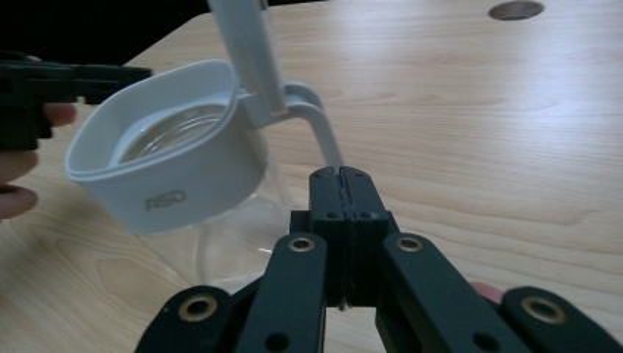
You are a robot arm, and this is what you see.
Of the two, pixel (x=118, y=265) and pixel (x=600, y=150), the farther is pixel (x=118, y=265).
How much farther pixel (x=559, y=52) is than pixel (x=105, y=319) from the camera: 69 mm.
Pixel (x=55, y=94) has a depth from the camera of 181 mm.
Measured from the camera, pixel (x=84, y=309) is 201 mm away.
